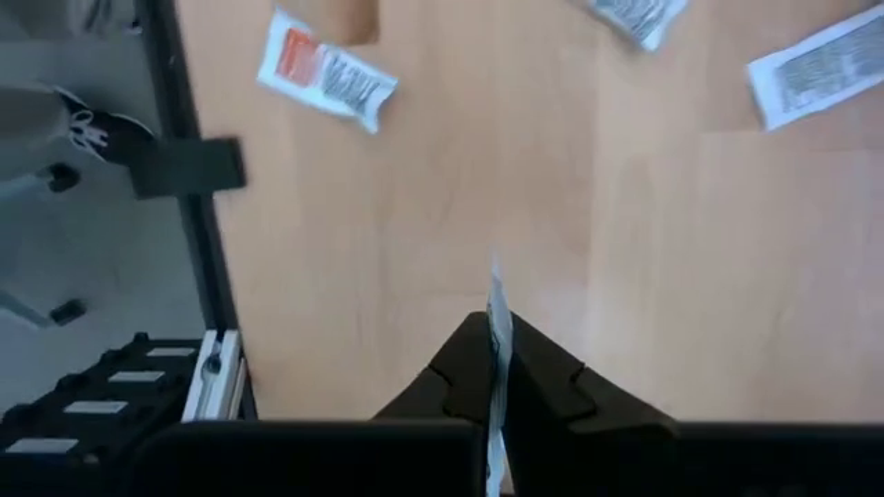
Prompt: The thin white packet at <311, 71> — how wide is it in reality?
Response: 1.1 in

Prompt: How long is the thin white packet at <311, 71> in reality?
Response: 2.3 in

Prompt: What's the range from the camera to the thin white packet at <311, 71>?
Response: 7.8 in

